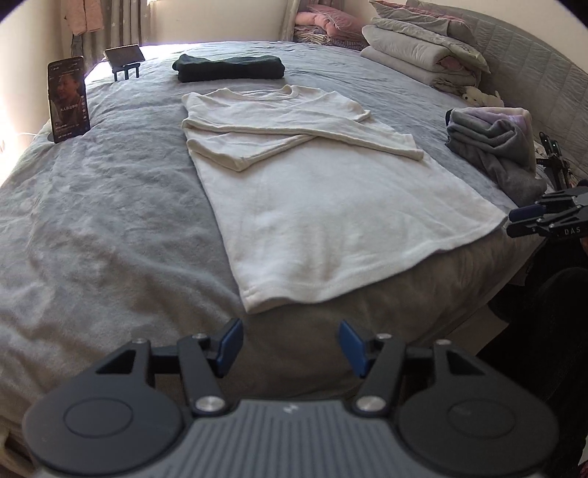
Which is further into the scene, the spot at (398, 118) or the spot at (170, 241)?
The farther one is the spot at (398, 118).
Which one is farther, camera-wise: the spot at (201, 178) or the spot at (161, 50)?
The spot at (161, 50), I'd say.
closer one? the spot at (194, 245) / the spot at (463, 252)
the spot at (194, 245)
Check: the spot at (433, 231) nearer than 50cm to camera?
Yes
